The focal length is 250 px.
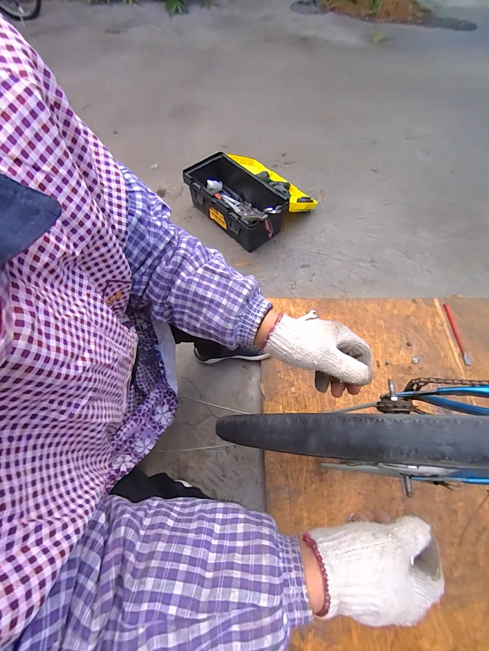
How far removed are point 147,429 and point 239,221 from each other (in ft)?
2.61

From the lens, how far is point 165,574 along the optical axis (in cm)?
20.7

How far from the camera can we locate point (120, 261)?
10.18 inches

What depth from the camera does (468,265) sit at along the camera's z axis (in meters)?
1.08

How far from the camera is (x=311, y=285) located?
40.26 inches

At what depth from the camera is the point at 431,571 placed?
25.3 cm

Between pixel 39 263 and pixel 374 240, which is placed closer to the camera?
pixel 39 263

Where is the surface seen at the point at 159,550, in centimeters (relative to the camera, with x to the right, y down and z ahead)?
(-7.3, 19.2, 22.0)

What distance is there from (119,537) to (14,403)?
153mm

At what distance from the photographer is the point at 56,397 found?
7.39 inches

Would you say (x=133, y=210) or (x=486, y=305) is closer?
(x=133, y=210)

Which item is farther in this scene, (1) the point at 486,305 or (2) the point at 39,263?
(1) the point at 486,305

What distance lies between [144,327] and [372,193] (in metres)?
1.33

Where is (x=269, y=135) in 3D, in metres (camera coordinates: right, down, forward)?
(0.149, -1.126, 1.491)

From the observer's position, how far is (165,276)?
0.33 metres

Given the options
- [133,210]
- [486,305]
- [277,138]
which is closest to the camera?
[133,210]

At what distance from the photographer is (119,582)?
0.21 m

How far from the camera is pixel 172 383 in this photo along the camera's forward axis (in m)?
0.50

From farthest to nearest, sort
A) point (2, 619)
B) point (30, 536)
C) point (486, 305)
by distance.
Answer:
1. point (486, 305)
2. point (30, 536)
3. point (2, 619)

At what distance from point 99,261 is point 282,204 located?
0.93 m

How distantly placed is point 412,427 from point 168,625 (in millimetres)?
231

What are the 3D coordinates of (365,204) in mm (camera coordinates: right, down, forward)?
(583, -584, 1216)

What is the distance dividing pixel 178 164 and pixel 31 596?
181.3cm
